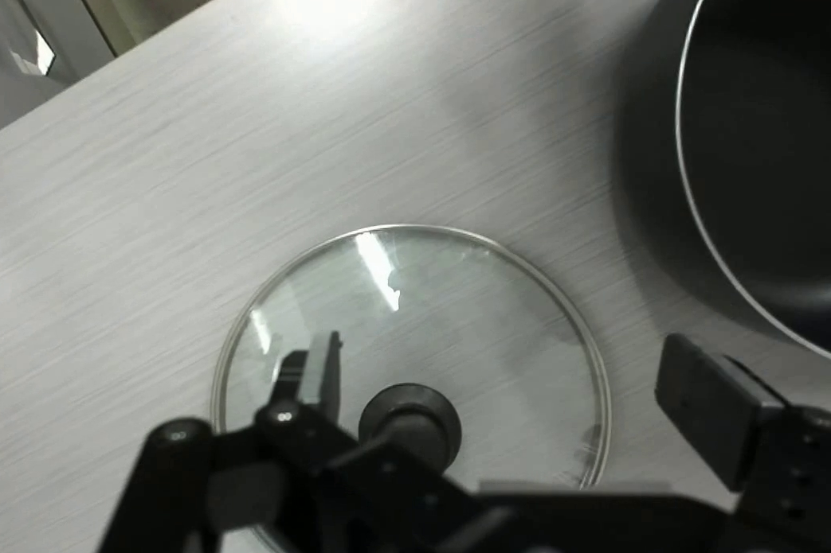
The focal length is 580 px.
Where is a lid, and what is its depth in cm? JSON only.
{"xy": [455, 323], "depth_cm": 36.8}
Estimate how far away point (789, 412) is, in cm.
12.0
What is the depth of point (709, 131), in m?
0.336
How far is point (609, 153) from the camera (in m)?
0.356
